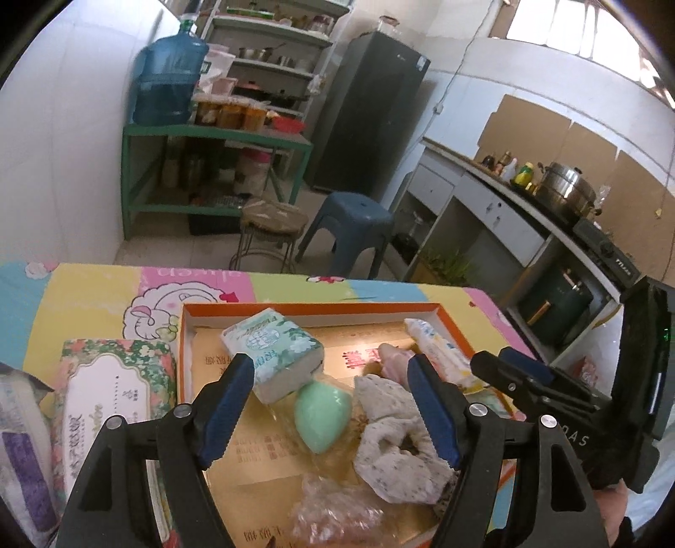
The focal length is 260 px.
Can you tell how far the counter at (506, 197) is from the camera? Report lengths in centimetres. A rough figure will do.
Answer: 80 cm
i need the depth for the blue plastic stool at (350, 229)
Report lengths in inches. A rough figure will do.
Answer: 38 in
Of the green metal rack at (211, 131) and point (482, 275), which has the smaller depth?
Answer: the green metal rack at (211, 131)
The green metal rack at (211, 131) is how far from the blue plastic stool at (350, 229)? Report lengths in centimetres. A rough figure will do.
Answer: 68 cm
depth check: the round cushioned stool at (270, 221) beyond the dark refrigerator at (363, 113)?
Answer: no
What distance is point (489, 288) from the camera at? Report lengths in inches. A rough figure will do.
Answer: 47 in
